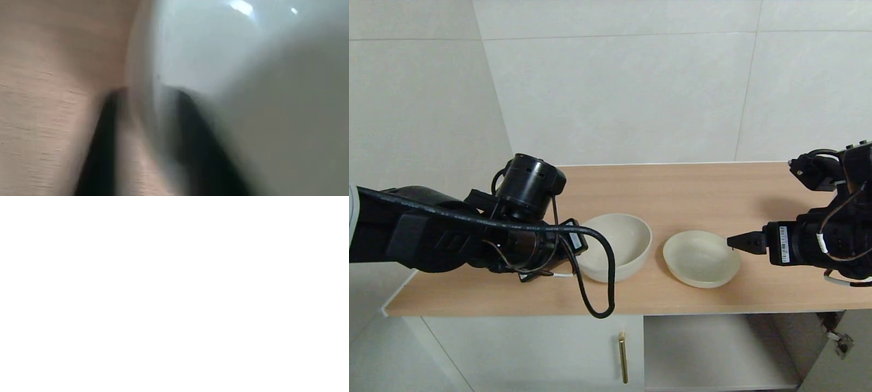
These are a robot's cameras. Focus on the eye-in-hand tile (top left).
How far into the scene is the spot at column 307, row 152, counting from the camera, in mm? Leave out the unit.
174

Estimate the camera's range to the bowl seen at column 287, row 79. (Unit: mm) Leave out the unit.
178

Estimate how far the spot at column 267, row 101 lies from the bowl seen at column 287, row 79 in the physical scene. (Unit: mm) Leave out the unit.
14

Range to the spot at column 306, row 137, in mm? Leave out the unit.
176

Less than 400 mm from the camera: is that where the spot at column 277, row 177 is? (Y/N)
Y

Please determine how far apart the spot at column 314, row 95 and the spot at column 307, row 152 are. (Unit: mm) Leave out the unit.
27

